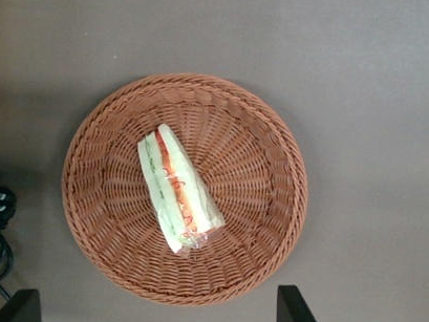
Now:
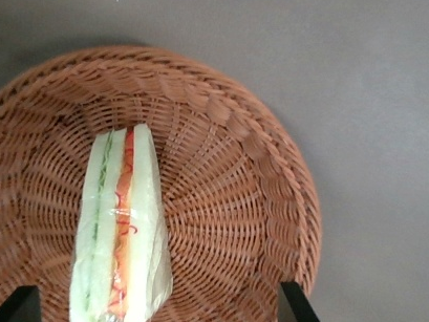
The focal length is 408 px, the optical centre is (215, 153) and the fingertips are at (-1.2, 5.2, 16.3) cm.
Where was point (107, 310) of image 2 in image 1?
[186, 229]
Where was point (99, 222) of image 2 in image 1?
[161, 188]
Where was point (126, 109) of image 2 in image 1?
[148, 120]
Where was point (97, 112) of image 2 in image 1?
[132, 130]
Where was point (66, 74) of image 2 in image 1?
[106, 113]
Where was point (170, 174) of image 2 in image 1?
[192, 148]
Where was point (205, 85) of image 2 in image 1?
[188, 84]
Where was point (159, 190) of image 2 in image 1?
[189, 160]
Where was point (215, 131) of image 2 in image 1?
[208, 110]
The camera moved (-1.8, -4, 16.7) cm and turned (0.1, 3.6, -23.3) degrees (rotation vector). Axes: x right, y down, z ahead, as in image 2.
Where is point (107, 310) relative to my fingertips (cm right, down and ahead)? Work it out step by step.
In image 1: (186, 229)
Lens distortion: small
Without the rotation = (186, 229) rotated by (-0.1, -3.6, 23.3) degrees = (133, 207)
Disparity in y = 207 - 310 = -103 px
Pixels from centre = 207 - 153 = 54 px
Depth = (focal length * move down - pixels from centre * move ahead) / disparity = (408 * (-4) - 54 * 16.7) / (-103) = (-1632 - 901.8) / (-103) = -2533.8 / (-103) = 24.6 cm
Right of the camera ~ -6.6 cm
Down from the camera ~ 9.6 cm
From the fingertips = (right, down, depth) - fingertips = (-6.6, 9.6, 24.6) - (-1.2, 5.2, 16.3) = (-5.4, 4.4, 8.3) cm
If I closed now, would that point be between the fingertips? no
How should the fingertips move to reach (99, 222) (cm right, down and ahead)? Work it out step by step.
In image 1: (161, 188)
Lens distortion: small
Without the rotation = (161, 188) rotated by (-0.1, -3.6, 23.3) degrees = (126, 159)
Disparity in y = 159 - 222 = -63 px
Pixels from centre = 159 - 153 = 6 px
Depth = (focal length * move down - pixels from centre * move ahead) / disparity = (408 * (-4) - 6 * 16.7) / (-63) = (-1632 - 100.2) / (-63) = -1732.2 / (-63) = 27.5 cm
Right of the camera = (x - centre x) * depth / focal length = (99 - 215) * 27.5 / 408 = -7.8 cm
Down from the camera = (y - centre y) * depth / focal length = (222 - 153) * 27.5 / 408 = 4.7 cm
From the fingertips = (right, down, depth) - fingertips = (-7.8, 4.7, 27.5) - (-1.2, 5.2, 16.3) = (-6.6, -0.5, 11.2) cm
If I closed now, would that point be between the fingertips? no
